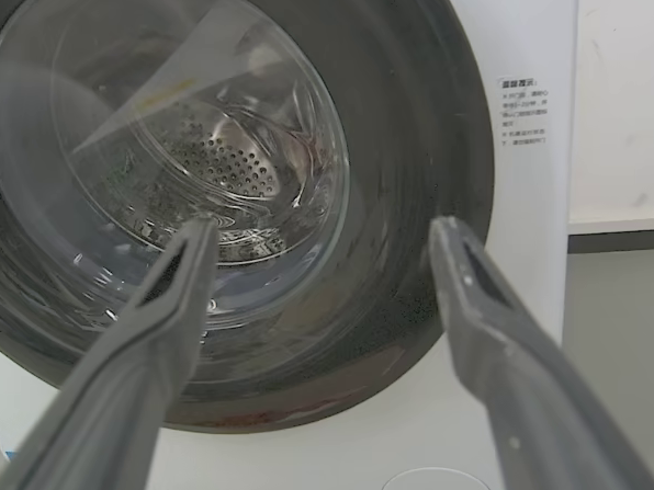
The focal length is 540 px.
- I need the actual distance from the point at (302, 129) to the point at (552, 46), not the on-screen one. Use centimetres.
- About 18.7cm.
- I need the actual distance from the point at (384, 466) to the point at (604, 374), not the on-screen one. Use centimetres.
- About 42.9cm.
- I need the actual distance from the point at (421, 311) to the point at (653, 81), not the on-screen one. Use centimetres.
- About 76.7cm.
